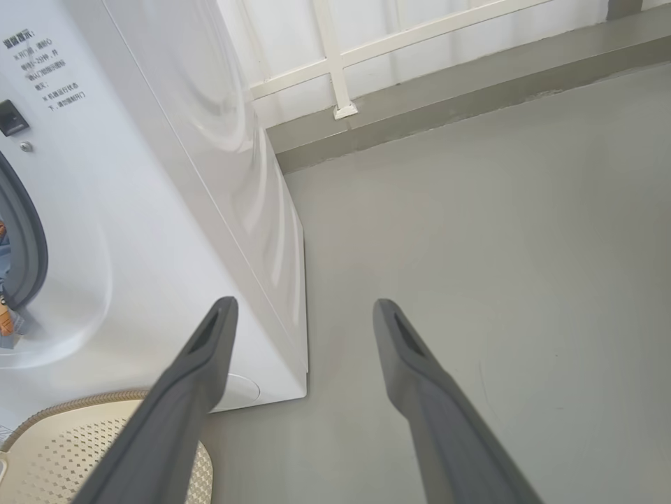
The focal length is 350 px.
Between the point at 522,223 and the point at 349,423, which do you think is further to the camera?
the point at 522,223

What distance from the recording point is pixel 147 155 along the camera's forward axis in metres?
0.224

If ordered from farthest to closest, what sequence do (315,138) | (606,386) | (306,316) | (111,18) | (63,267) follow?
(315,138), (306,316), (606,386), (63,267), (111,18)

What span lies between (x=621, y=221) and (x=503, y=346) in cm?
29.3

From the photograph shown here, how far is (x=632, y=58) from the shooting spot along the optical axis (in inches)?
34.45

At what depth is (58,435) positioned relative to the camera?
0.423m

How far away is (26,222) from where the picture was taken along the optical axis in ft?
0.862

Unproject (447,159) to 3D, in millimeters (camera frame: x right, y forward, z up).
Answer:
(260, 821, 213)

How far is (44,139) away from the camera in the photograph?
22.2 centimetres

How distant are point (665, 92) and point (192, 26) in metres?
0.975

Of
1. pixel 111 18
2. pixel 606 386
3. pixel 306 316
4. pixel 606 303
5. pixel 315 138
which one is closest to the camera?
pixel 111 18

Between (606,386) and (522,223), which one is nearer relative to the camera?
(606,386)

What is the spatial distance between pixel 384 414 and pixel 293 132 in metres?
0.776

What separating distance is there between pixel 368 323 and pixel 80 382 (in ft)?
1.323

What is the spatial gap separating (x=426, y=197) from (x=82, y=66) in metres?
0.650

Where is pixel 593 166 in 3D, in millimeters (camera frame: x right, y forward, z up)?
(474, 670, 158)

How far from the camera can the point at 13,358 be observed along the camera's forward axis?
369 millimetres

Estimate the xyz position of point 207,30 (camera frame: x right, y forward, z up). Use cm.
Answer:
(-15.2, 39.0, 26.6)

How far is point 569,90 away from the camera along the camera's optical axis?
0.911 m

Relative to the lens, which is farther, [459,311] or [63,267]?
[459,311]

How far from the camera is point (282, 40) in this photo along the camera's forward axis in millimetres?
844

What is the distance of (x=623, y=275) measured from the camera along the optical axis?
48.6 cm

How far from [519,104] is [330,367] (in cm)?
83.5
